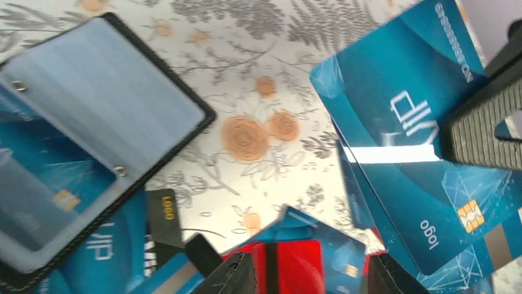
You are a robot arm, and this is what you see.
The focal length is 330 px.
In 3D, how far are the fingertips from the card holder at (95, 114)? 0.176 m
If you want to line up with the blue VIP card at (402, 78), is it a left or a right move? right
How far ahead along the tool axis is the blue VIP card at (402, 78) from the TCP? 0.034 m
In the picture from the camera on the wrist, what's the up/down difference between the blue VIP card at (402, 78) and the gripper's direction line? up by 0.049 m
